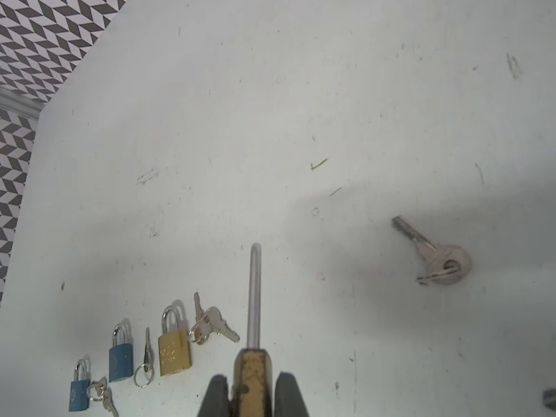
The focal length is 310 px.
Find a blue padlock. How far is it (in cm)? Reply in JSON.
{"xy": [120, 351], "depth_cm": 25.9}
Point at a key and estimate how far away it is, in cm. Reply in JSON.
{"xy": [448, 261], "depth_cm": 12.0}
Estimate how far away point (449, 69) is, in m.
0.134
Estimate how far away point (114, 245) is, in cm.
32.5
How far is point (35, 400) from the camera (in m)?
0.397
